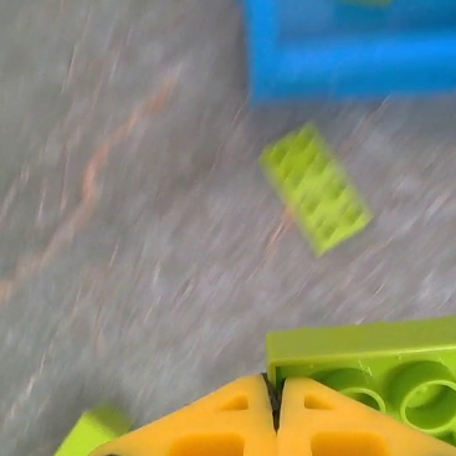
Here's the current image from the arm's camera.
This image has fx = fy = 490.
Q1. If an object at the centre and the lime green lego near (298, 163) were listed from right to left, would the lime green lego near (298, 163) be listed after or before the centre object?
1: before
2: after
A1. 1

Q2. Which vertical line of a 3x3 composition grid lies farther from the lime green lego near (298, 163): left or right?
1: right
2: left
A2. 2

